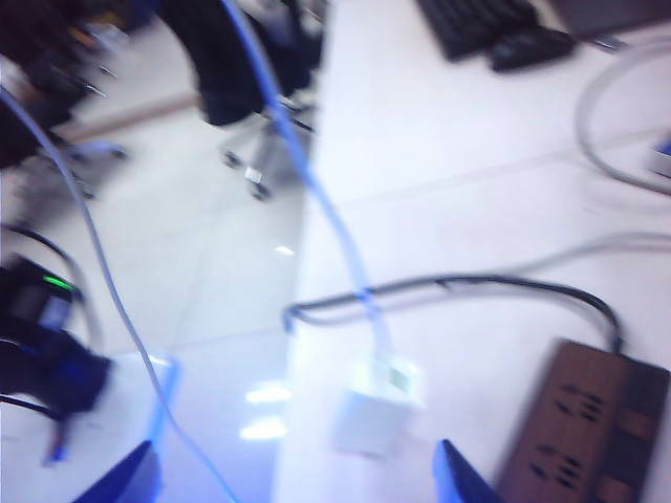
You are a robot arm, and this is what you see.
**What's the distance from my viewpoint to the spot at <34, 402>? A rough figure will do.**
42 cm.

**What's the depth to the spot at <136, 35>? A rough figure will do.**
369 cm.

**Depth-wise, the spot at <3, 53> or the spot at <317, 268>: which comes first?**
The spot at <317, 268>.

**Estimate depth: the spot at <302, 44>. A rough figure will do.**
159 cm.

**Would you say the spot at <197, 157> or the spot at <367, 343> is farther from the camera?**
The spot at <197, 157>.

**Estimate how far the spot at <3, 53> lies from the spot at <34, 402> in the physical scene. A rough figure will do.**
303 cm.

